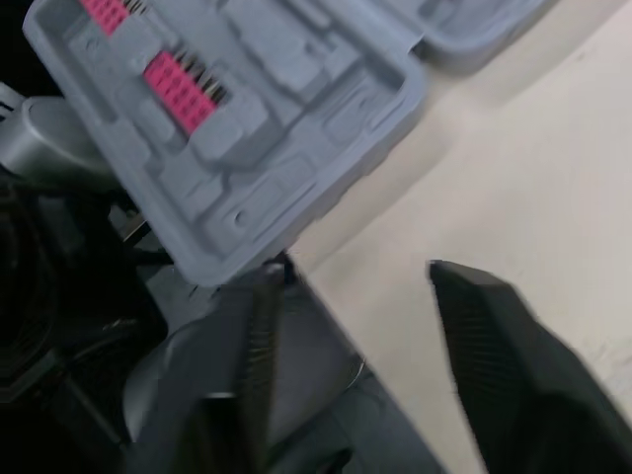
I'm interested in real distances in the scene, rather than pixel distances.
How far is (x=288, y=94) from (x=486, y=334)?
0.129 m

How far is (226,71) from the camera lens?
0.178 metres

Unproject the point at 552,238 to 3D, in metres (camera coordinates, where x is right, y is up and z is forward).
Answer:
(0.083, -0.001, 0.137)

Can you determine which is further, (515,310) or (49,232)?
(49,232)

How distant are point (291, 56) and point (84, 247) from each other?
179 millimetres

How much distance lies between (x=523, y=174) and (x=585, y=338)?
0.061 m

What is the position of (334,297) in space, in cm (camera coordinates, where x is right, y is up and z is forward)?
(0.7, -2.4, 15.5)

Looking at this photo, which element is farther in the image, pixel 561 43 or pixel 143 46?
pixel 143 46

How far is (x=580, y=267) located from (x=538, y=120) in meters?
0.056

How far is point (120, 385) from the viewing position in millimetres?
224

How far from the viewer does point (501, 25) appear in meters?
0.141

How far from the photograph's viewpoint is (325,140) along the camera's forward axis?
0.521 ft

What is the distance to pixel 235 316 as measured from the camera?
0.072 meters

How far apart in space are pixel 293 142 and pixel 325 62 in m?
0.036

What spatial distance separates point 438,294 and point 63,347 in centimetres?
20.0

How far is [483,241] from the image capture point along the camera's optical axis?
0.469 feet

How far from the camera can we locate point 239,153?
6.49 inches

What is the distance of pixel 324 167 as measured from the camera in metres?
0.157

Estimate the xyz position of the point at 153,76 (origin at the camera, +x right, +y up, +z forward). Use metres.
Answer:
(-0.076, 0.075, 0.179)

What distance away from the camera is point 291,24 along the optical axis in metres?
0.166

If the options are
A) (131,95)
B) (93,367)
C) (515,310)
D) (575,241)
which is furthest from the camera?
(93,367)

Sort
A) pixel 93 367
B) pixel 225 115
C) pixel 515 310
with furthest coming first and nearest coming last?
pixel 93 367, pixel 225 115, pixel 515 310

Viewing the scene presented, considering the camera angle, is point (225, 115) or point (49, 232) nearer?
point (225, 115)
